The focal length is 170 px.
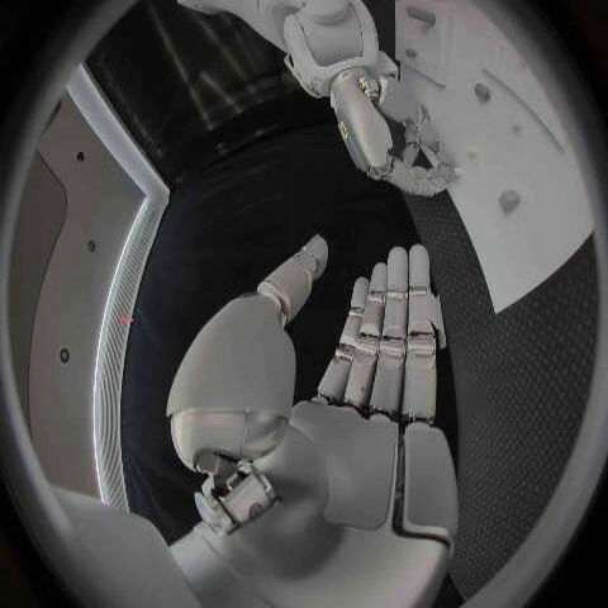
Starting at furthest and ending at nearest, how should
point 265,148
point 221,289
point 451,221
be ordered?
point 265,148, point 221,289, point 451,221

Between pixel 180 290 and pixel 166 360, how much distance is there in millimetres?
339

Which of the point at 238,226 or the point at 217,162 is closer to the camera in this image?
the point at 238,226

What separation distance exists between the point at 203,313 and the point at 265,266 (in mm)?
380

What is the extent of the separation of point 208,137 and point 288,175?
811 millimetres

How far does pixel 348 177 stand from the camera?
2.745ft

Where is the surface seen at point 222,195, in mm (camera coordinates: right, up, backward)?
(-590, 614, -1035)

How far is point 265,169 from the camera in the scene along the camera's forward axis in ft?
3.31

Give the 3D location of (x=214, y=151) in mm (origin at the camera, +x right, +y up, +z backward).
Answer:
(-772, 1035, -1112)

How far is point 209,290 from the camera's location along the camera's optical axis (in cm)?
82.2

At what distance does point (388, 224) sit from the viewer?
71.4 cm

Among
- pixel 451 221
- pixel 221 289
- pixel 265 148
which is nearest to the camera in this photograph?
pixel 451 221

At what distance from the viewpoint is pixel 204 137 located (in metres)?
0.99

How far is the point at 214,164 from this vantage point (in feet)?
3.94

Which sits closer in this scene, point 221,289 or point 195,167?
point 221,289

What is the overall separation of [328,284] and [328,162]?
2.137 feet

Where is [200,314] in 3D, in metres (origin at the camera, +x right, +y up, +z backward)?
(-0.545, -0.039, -0.794)

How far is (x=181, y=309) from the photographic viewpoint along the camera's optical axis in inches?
32.92

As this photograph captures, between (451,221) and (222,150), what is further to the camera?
(222,150)

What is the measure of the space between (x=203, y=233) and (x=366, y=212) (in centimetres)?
97.8

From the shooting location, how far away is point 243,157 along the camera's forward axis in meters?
1.12

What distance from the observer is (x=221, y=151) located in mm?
1127

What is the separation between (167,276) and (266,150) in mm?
1018
